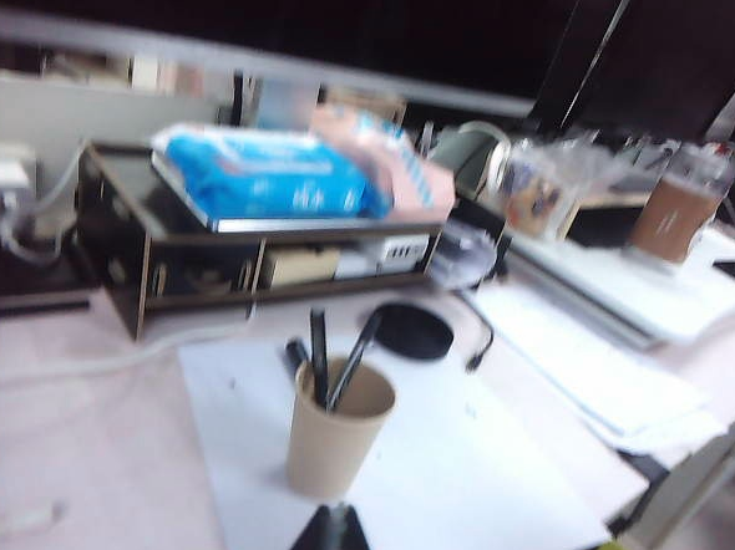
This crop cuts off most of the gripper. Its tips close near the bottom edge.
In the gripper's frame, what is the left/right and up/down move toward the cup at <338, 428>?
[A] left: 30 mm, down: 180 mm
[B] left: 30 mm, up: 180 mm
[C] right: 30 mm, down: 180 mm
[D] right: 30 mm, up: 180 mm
[A] left: 30 mm, down: 180 mm
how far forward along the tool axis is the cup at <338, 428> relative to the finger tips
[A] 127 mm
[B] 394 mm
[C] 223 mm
[C] 223 mm
